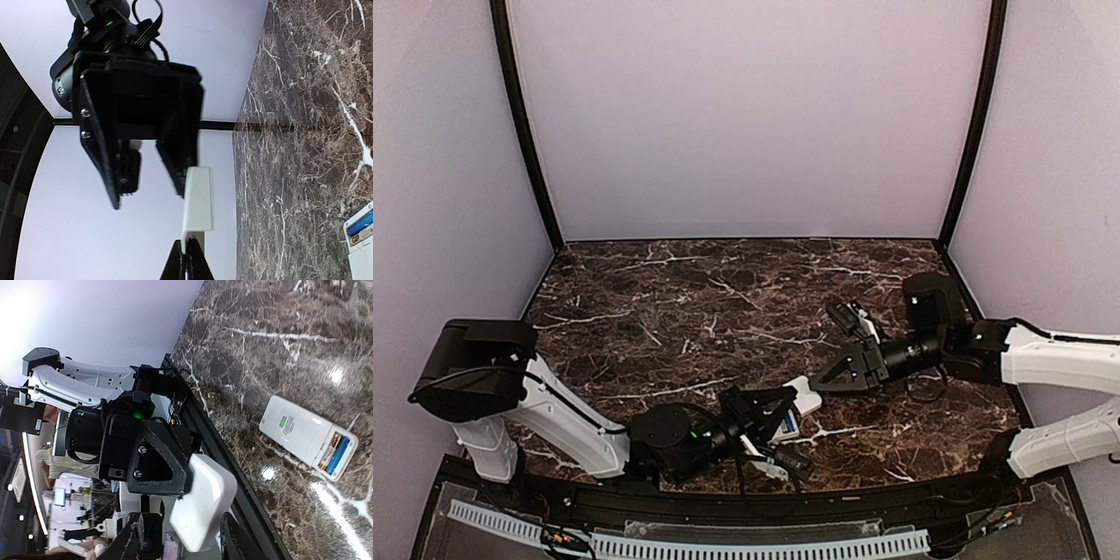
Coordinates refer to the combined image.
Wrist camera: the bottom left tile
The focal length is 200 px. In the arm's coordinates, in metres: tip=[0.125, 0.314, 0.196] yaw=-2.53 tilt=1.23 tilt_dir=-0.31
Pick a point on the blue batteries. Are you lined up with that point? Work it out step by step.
Blue batteries: pixel (337, 452)
Going straight down, the gripper lands at: (200, 520)
Offset right in the picture ~ 0.032 m
Offset up in the picture ~ 0.045 m
Picture right, in the arm's axes = (cos(yaw), sin(yaw)) = (cos(-2.53), sin(-2.53)) = (-0.819, -0.574)
Picture up, in the arm's axes = (-sin(yaw), cos(yaw)) = (0.574, -0.819)
Move = offset right * picture right + offset up * picture up = 0.032 * (-0.819, -0.574) + 0.045 * (0.574, -0.819) = (0.000, -0.055) m
New position = tip + move = (0.125, 0.314) + (0.000, -0.055) = (0.125, 0.259) m
Distance to move = sqrt(0.000**2 + (-0.055)**2) = 0.055 m
Lined up (within 0.02 m)? 0.055 >= 0.02, so no
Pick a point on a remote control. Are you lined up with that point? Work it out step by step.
Remote control: pixel (303, 434)
Going straight down, the gripper lands at: (200, 520)
Offset right in the picture ~ -0.005 m (measured parallel to the ground, though from here the point appears right of the landing spot)
Offset up in the picture ~ 0.076 m
Picture right, in the arm's axes = (cos(yaw), sin(yaw)) = (cos(-2.53), sin(-2.53)) = (-0.819, -0.574)
Picture up, in the arm's axes = (-sin(yaw), cos(yaw)) = (0.574, -0.819)
Move = offset right * picture right + offset up * picture up = -0.005 * (-0.819, -0.574) + 0.076 * (0.574, -0.819) = (0.048, -0.059) m
New position = tip + move = (0.125, 0.314) + (0.048, -0.059) = (0.173, 0.255) m
Distance to move = sqrt(0.048**2 + (-0.059)**2) = 0.076 m
Lined up (within 0.02 m)? 0.076 >= 0.02, so no
